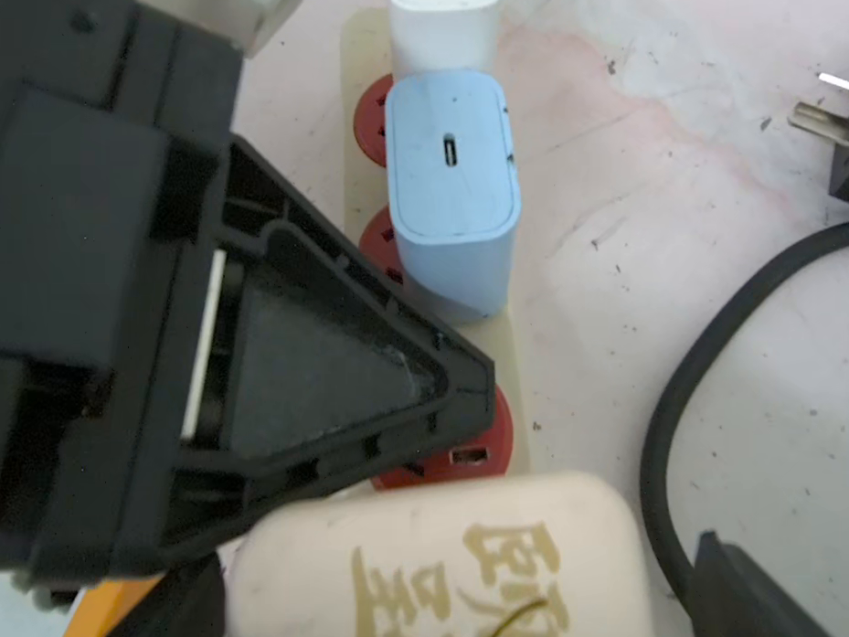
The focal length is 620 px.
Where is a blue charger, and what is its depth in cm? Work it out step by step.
Pixel: (451, 152)
Edges: (389, 198), (519, 189)
Size in pixels = √((519 − 389)² + (198 − 189)²) = 130 px
Real size ≈ 3.2 cm
Distance = focal length × real size / size in pixels = 620 × 3.2 / 130 = 15.3 cm
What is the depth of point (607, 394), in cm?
18.3
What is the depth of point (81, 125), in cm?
7.2
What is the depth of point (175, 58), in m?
0.082
